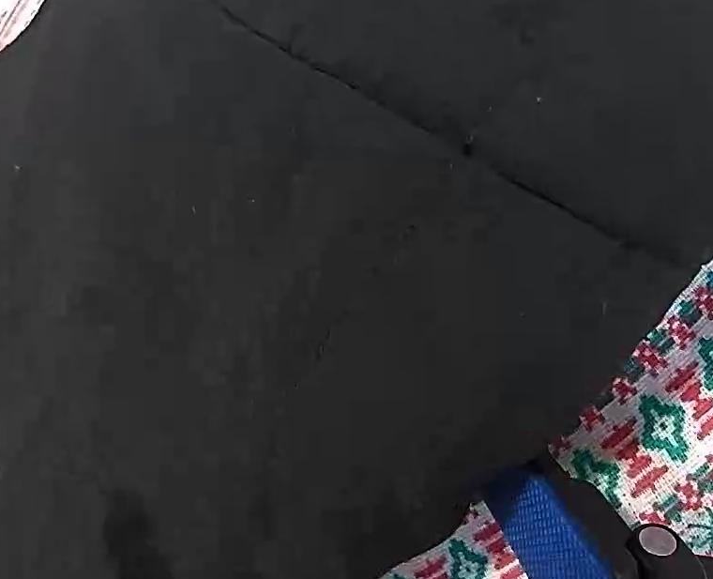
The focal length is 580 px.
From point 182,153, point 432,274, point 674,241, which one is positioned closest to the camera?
point 674,241

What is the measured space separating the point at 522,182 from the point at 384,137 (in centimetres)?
3.4

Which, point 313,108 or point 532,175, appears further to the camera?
point 313,108

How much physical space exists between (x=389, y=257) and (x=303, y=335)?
0.027 meters

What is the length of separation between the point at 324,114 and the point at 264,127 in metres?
0.018

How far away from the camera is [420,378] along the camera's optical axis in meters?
0.113

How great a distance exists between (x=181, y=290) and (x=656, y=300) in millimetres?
116

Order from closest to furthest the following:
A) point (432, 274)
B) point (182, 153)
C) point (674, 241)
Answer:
1. point (674, 241)
2. point (432, 274)
3. point (182, 153)

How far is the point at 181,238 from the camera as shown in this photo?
15.4 centimetres

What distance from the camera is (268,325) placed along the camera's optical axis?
0.443 ft

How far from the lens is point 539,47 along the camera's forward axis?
10.4cm

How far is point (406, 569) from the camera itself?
0.148 metres

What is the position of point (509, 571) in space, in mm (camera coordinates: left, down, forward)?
(-41, 70, 131)

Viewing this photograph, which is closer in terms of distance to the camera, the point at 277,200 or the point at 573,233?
the point at 573,233

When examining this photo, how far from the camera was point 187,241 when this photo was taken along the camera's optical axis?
6.04 inches

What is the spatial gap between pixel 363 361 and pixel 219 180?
0.212 feet

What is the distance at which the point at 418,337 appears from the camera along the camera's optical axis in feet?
0.374

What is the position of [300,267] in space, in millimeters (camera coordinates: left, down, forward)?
(13, -5, 133)

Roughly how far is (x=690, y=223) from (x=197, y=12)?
0.147m

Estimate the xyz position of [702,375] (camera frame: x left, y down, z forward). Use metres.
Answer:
(-0.079, 0.020, 0.114)

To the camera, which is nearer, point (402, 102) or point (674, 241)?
point (674, 241)

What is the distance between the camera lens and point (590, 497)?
3.53 inches

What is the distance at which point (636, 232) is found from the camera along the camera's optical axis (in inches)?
3.71
